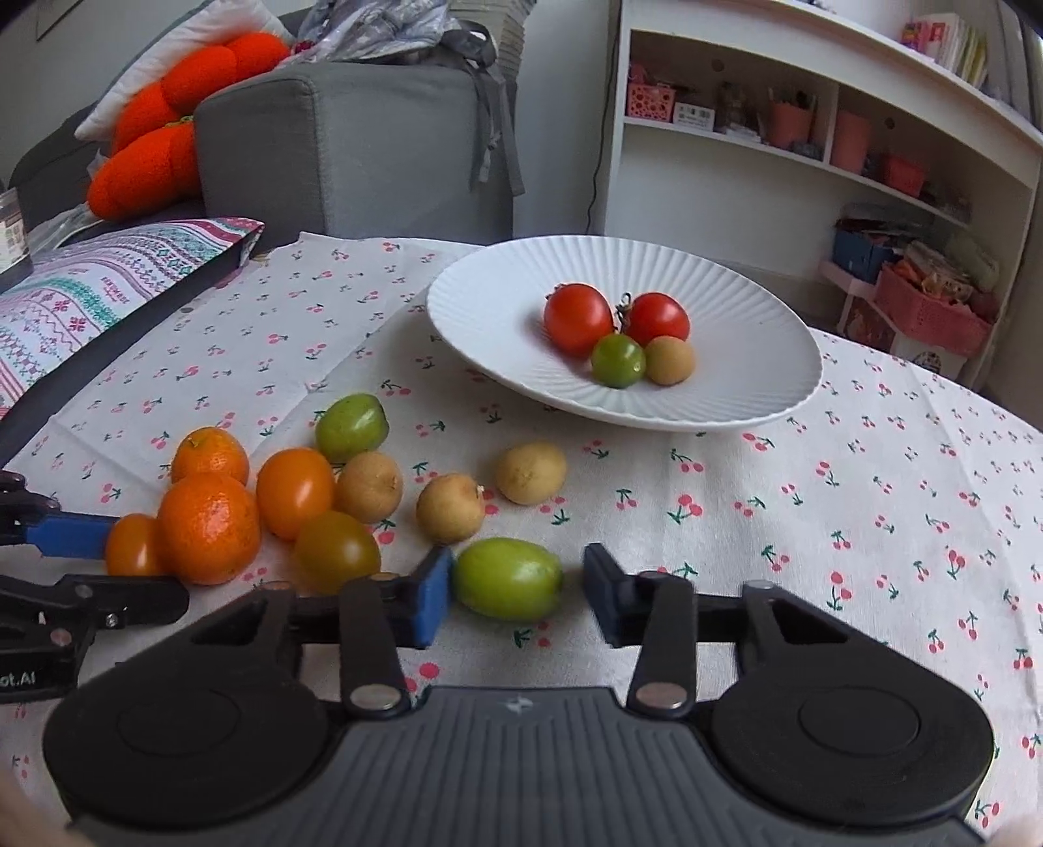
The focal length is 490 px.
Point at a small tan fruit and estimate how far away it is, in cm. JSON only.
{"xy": [367, 495], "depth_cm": 17.2}
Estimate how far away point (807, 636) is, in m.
0.069
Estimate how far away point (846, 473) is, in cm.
21.1
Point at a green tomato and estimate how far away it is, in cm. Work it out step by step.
Position in the image: (501, 577)
Endpoints: (499, 619), (514, 540)
Size in the image = sqrt((514 - 499)**2 + (619 - 540)**2) = 80 px
Real size ~ 2.4 cm
Depth = focal length * real size / size in the image = 490 * 2.4 / 80 = 14.7 cm
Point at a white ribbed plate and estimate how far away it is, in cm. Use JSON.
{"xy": [758, 369], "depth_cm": 22.9}
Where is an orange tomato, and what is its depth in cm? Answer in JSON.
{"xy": [294, 481], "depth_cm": 16.6}
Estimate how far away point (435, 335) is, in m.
0.292
